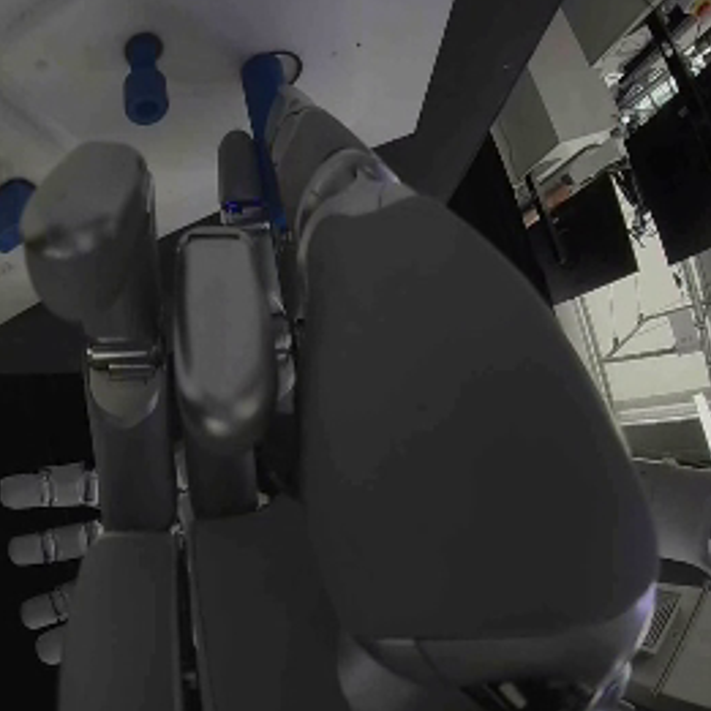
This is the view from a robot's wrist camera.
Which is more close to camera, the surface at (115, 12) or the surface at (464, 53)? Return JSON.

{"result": "surface at (115, 12)"}

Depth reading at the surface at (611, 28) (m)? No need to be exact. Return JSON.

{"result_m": 0.65}

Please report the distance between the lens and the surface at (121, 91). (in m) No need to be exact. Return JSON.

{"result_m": 0.10}

